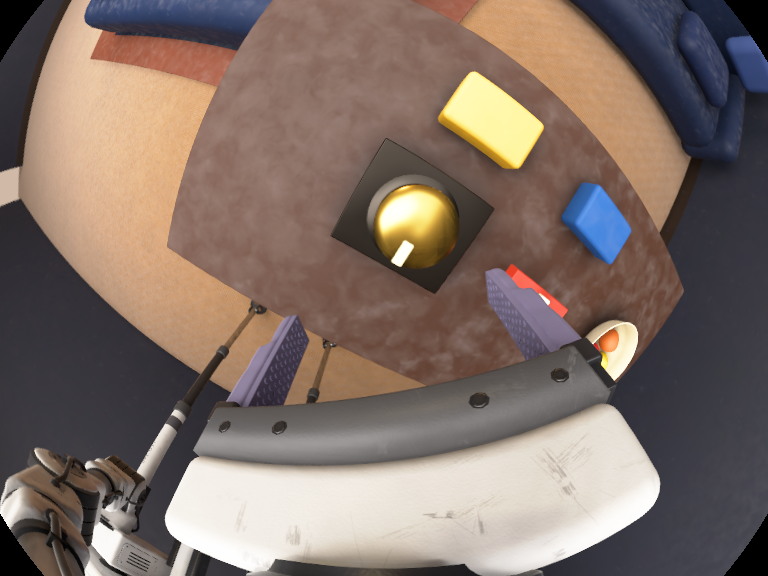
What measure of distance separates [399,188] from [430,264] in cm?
8.8

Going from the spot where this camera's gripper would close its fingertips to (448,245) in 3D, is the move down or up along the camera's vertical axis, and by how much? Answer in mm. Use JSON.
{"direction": "up", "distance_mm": 57}

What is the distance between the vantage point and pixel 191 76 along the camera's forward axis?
79.1 cm

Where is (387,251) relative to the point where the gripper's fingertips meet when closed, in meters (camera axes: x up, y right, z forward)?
(0.050, -0.001, 0.130)

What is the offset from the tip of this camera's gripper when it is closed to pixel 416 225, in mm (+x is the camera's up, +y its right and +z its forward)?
(75, 28, 114)

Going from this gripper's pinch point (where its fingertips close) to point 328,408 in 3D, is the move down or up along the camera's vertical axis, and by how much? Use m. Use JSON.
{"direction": "down", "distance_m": 0.019}

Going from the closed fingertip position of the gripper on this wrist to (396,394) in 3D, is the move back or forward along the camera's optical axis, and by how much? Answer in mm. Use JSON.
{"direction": "back", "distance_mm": 89}

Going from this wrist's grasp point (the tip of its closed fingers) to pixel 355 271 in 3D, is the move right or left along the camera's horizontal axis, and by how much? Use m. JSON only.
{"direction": "left", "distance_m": 0.047}

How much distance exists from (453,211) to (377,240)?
0.085 meters

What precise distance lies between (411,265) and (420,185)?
8.6cm

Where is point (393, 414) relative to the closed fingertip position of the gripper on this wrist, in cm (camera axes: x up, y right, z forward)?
(-1.7, -0.2, -9.5)

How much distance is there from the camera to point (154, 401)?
1.181 m

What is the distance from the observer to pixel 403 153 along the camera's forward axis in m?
0.285

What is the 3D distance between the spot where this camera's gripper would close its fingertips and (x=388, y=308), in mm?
275

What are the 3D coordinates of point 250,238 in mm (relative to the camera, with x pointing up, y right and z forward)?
(78, -210, 381)

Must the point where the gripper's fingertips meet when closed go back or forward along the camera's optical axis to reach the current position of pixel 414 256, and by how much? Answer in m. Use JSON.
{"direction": "forward", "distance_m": 0.128}

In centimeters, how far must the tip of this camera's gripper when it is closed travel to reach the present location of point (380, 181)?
20.2

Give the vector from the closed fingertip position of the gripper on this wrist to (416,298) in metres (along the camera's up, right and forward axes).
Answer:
(-0.005, 0.046, 0.266)

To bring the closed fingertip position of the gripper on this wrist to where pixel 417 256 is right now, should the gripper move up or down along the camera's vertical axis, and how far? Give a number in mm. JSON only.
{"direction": "up", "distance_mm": 45}

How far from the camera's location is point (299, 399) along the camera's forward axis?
1.619 metres
